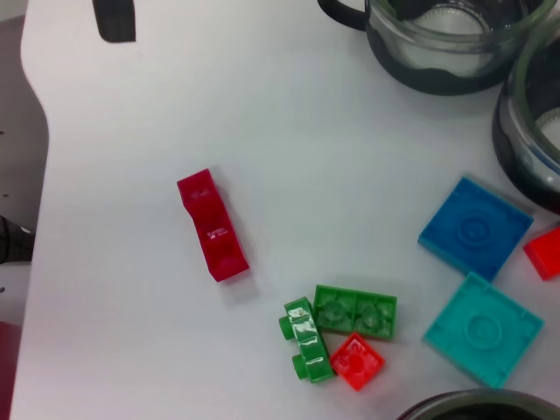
- Distance of the spot at column 322, row 178 from the lens?
a. 504 mm
b. 734 mm
c. 238 mm
d. 346 mm
- c. 238 mm
- Distance of the spot at column 523, row 307 from the lens?
a. 199 mm
b. 94 mm
- a. 199 mm
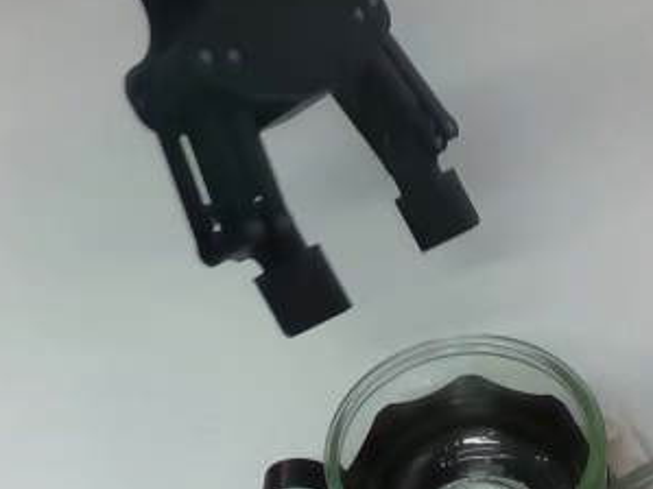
- Distance of the spot at column 468, row 103 from the lens?
a. 849 mm
b. 316 mm
c. 192 mm
d. 518 mm
- d. 518 mm
- Distance of the spot at column 221, row 455 from the lens?
a. 40 mm
b. 89 mm
c. 195 mm
d. 429 mm
- d. 429 mm
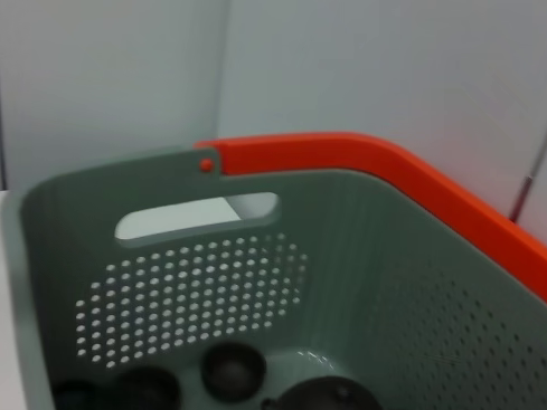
- Distance of the spot at column 449, row 295 from the lens?
a. 971 mm
b. 201 mm
c. 442 mm
- c. 442 mm
- Distance of the spot at column 218, row 72 from the lens?
a. 389 mm
b. 766 mm
c. 101 mm
d. 198 mm
- b. 766 mm
